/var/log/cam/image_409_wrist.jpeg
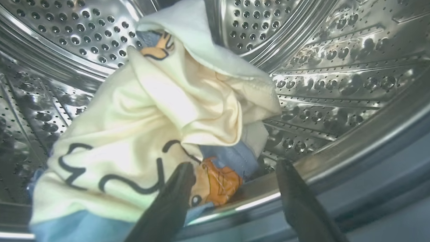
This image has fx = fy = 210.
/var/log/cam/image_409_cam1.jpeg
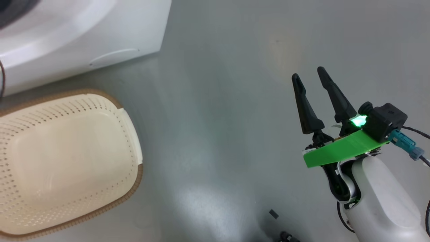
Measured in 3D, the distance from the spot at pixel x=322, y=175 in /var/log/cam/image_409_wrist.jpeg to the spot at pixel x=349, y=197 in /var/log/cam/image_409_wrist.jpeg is 1.9cm.
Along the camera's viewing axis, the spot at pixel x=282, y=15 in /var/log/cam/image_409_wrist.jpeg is 29.0cm out.
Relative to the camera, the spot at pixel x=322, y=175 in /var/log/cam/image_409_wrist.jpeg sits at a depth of 11.6cm.
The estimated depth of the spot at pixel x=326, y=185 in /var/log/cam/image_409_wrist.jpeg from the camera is 11.2cm.
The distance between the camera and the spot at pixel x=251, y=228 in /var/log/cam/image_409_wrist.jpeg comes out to 12.4cm.
